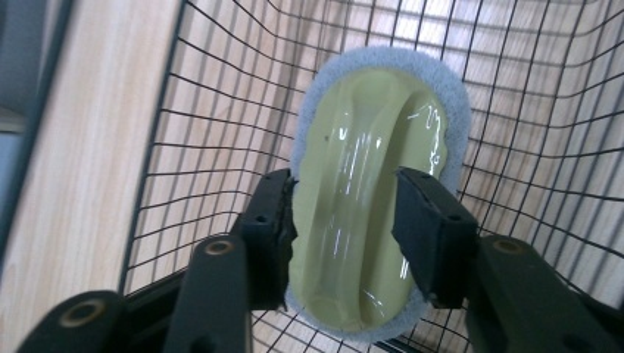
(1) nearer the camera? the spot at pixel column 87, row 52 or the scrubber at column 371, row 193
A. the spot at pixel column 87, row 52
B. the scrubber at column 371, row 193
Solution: B
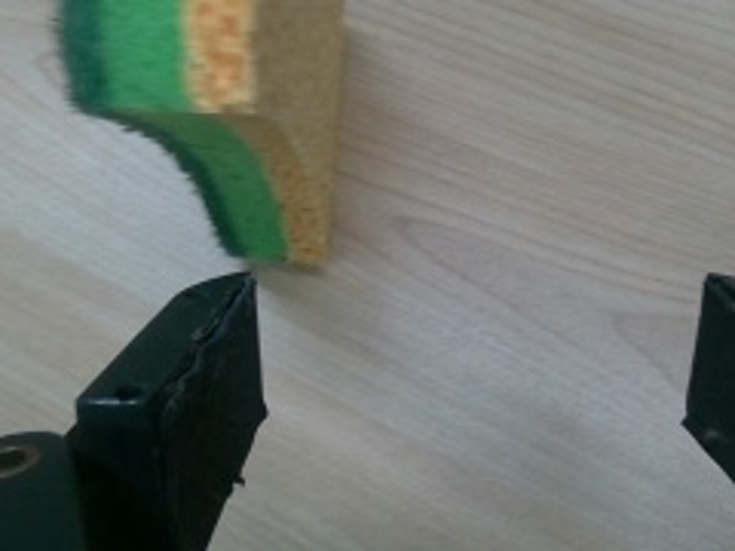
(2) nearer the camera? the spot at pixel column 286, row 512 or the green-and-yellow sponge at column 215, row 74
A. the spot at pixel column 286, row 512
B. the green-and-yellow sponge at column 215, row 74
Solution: B
